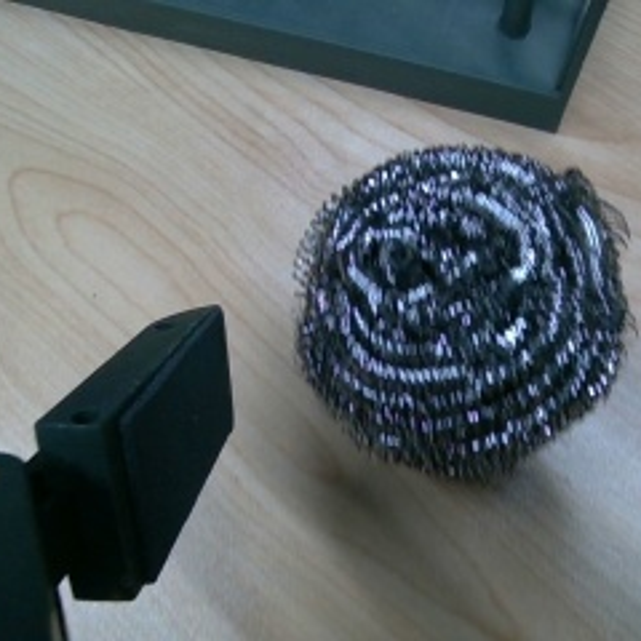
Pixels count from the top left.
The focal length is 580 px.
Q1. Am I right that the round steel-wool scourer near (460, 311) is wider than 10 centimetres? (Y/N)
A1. N

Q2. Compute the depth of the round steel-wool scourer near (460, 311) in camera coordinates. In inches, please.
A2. 3.7

